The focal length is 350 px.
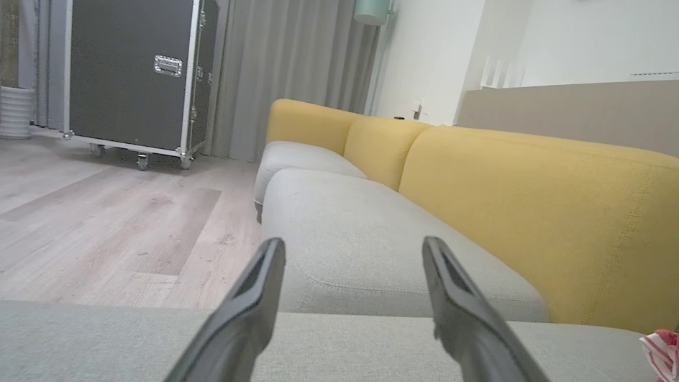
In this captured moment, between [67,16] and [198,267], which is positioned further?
[67,16]

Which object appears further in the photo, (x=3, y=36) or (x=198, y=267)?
(x=3, y=36)

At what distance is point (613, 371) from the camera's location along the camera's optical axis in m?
0.384

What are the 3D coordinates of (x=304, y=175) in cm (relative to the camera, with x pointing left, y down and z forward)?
(13.4, -5.6, 136.3)

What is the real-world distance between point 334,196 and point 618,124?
874 millimetres

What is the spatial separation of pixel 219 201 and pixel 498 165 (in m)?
1.546

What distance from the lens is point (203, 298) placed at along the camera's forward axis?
41.12 inches

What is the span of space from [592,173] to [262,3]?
3329 mm

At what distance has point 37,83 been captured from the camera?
3061mm

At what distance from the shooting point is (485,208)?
1.037 m

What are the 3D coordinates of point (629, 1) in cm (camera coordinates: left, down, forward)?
(-111.3, -73.3, 132.3)

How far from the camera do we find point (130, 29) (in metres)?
2.190

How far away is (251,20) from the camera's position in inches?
131.77

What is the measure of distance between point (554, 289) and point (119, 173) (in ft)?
7.730

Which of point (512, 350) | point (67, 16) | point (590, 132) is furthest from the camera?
point (67, 16)

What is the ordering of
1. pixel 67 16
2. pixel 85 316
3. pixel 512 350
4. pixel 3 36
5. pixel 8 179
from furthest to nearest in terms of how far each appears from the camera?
pixel 3 36 > pixel 67 16 > pixel 8 179 > pixel 85 316 > pixel 512 350

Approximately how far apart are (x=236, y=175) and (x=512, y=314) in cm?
249.4

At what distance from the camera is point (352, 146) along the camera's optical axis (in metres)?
2.608

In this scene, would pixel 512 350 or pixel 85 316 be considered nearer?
pixel 512 350

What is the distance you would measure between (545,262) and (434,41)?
1.932m

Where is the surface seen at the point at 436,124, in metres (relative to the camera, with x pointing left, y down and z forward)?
(-0.580, -0.397, 2.116)

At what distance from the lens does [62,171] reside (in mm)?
2010

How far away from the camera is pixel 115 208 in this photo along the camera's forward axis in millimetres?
1605
